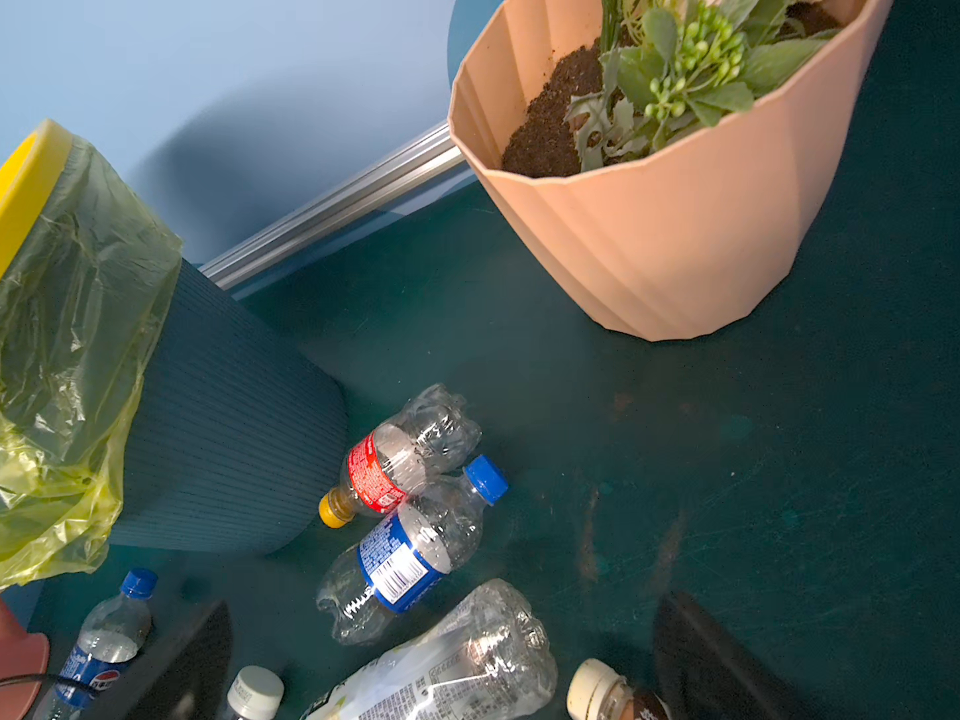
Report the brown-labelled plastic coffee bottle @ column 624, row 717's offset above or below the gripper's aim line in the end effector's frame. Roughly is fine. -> down 16 cm
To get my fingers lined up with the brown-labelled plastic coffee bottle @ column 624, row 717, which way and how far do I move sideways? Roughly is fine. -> right 10 cm
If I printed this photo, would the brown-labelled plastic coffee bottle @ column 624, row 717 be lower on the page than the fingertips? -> yes
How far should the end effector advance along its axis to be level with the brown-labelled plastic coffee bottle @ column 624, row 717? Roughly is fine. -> approx. 6 cm
